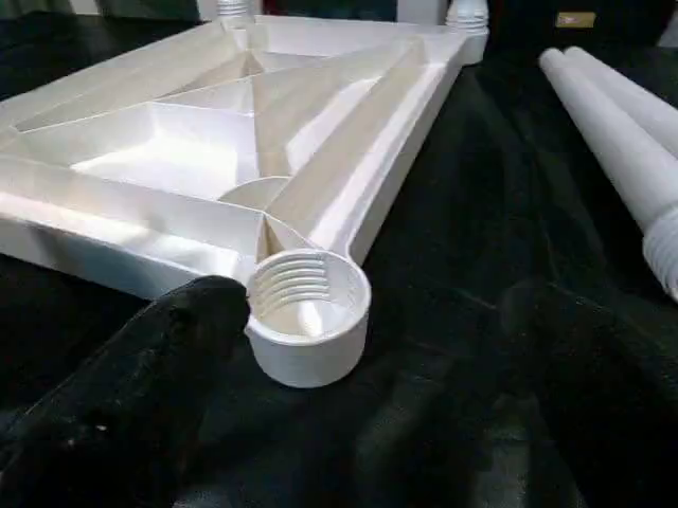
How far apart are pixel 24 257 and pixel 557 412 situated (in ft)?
0.923

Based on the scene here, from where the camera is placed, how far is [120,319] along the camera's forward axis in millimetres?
208

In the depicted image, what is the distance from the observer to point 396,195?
0.938 feet

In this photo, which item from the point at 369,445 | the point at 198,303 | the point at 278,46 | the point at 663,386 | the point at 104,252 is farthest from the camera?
the point at 278,46

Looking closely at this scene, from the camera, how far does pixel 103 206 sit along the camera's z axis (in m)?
0.246

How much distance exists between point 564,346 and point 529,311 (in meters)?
0.011

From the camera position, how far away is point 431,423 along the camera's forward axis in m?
0.159

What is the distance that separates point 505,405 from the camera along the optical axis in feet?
0.541

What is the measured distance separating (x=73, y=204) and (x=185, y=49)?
0.971 ft

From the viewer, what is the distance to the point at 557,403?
0.256 feet

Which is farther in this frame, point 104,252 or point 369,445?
point 104,252

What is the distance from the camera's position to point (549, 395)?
0.080 meters

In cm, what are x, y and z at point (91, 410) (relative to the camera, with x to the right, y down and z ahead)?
(-3.6, 2.2, 6.0)

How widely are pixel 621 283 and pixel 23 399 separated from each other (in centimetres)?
28.7

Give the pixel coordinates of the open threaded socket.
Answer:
[306,312]

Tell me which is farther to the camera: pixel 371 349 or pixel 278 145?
pixel 278 145

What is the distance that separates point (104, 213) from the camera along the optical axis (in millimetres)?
249

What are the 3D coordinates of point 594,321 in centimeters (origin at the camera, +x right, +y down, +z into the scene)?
(4.5, 1.1, 7.3)
